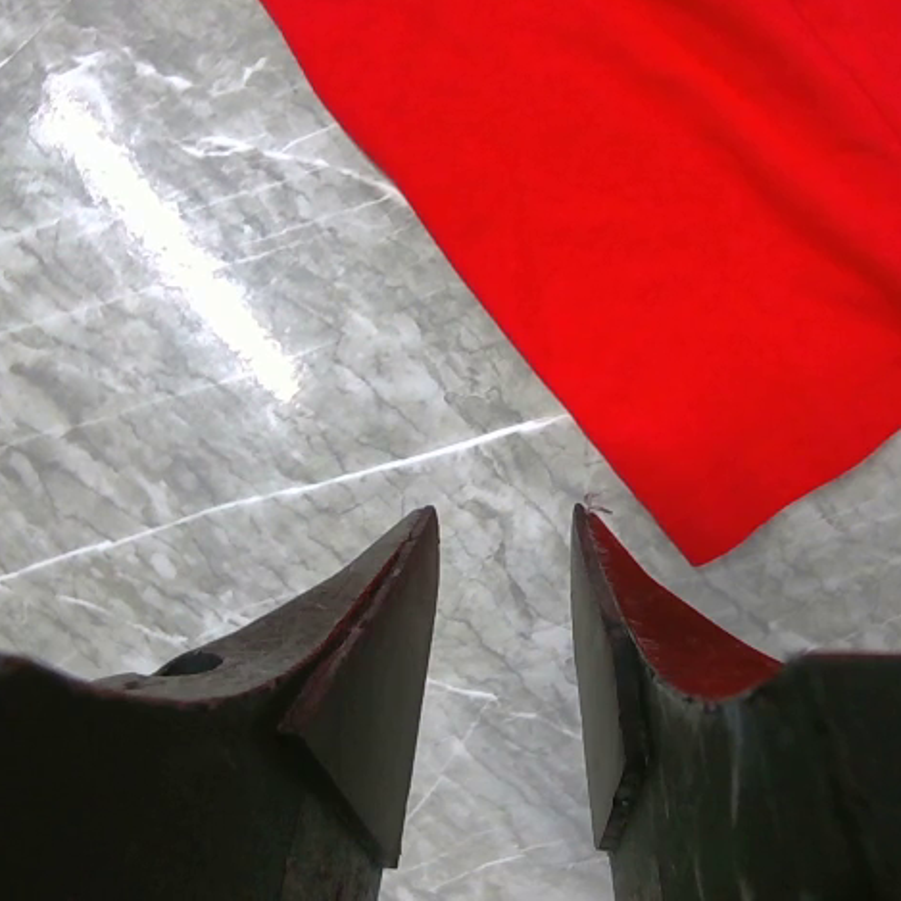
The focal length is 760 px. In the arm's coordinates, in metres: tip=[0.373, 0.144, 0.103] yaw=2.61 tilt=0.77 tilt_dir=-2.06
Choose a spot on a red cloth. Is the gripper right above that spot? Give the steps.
Red cloth: pixel (763, 214)
Where the gripper would land: (527, 463)
Gap right in the image ~ 0.070 m
Gap up in the image ~ 0.076 m
Image right, in the arm's axes = (cos(yaw), sin(yaw)) = (cos(2.61), sin(2.61)) = (-0.862, 0.507)
Image up, in the arm's axes = (-sin(yaw), cos(yaw)) = (-0.507, -0.862)
Move = gap right * image right + gap up * image up = 0.070 * (-0.862, 0.507) + 0.076 * (-0.507, -0.862) = (-0.099, -0.030) m
New position = tip + move = (0.373, 0.144) + (-0.099, -0.030) = (0.274, 0.114) m
Distance to move = sqrt((-0.099)**2 + (-0.030)**2) = 0.103 m
Lined up (within 0.02 m)? 0.103 >= 0.02, so no
